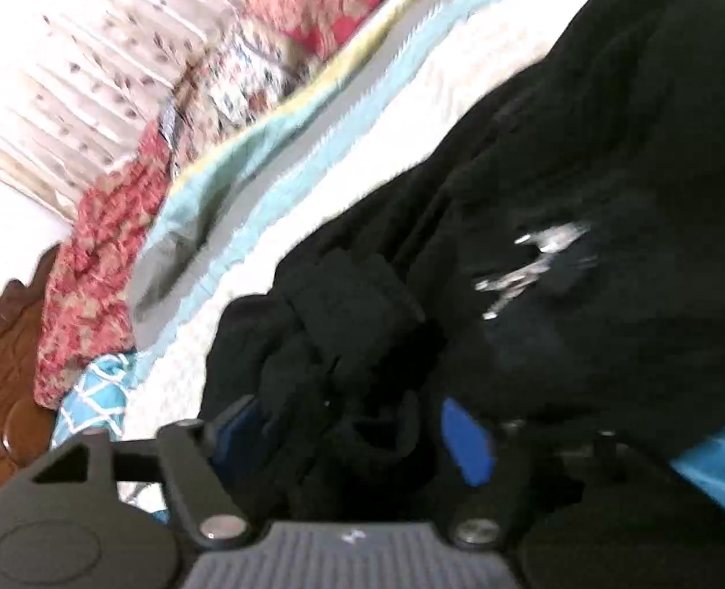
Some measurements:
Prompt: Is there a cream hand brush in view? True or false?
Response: false

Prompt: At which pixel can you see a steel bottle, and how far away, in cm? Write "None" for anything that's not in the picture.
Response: None

